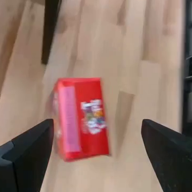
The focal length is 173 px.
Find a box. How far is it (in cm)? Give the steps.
Location: (80, 118)
Opposite edges: (74, 77), (83, 158)
Span in pixels = √((83 − 74)² + (158 − 77)²) = 81 px
Real span ≈ 7.3 cm
Depth = focal length × real span / span in pixels = 173 × 7.3 / 81 = 15.6 cm
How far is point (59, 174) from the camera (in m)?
0.256
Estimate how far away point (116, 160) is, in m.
0.287
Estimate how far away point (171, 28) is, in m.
0.375
